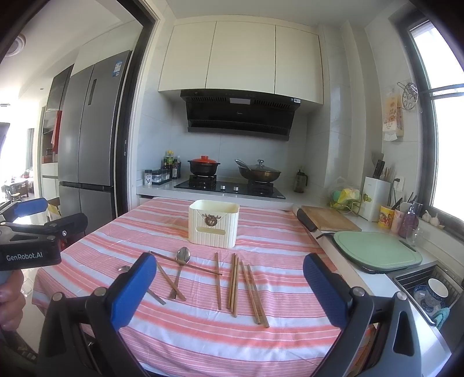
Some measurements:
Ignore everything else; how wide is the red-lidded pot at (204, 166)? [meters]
It's about 0.206 m across.
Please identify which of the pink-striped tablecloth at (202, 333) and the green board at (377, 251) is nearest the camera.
The pink-striped tablecloth.
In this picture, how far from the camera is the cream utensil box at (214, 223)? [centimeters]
About 55.7 cm.
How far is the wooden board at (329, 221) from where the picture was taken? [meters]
It's about 0.675 m away.
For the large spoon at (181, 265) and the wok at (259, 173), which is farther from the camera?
the wok
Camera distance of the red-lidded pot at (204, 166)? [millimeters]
The red-lidded pot at (204, 166) sits about 1265 mm away.
